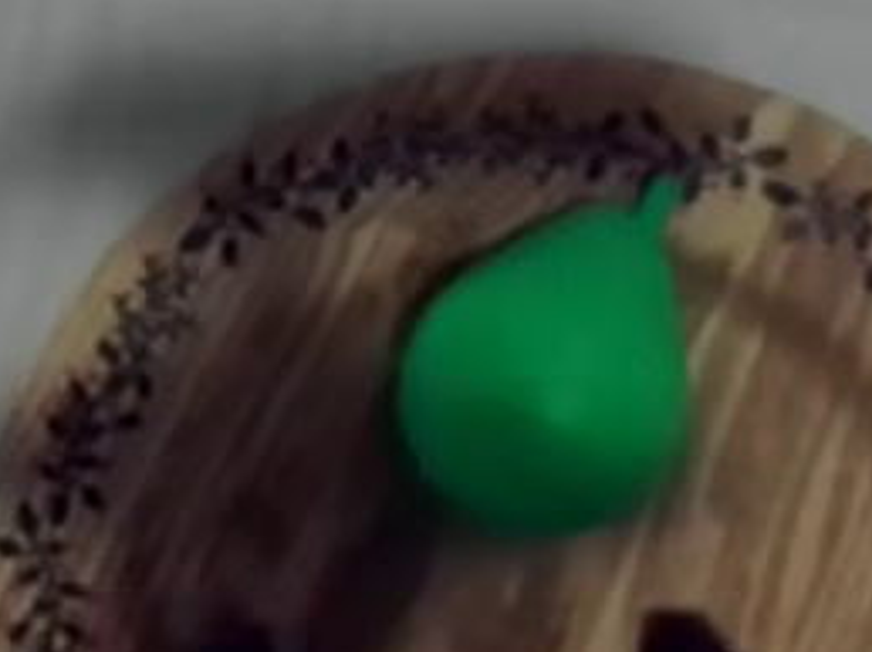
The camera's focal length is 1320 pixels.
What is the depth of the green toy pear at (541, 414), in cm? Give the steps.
True size ≈ 6.9 cm
Opposite edges: (532, 227), (547, 534)
Size in pixels = √((547 − 532)² + (534 − 227)²) = 307 px
Depth = focal length × true size ÷ size in pixels = 1320 × 6.9 ÷ 307 = 29.7 cm
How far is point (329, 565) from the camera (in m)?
0.330
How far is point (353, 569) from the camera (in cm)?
32.9
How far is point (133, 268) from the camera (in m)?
0.324
